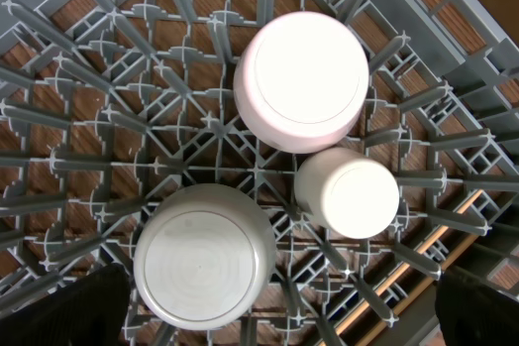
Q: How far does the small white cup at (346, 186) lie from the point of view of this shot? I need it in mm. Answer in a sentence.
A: The distance between the lens and the small white cup at (346, 186) is 223 millimetres.
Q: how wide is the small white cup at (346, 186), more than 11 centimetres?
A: No.
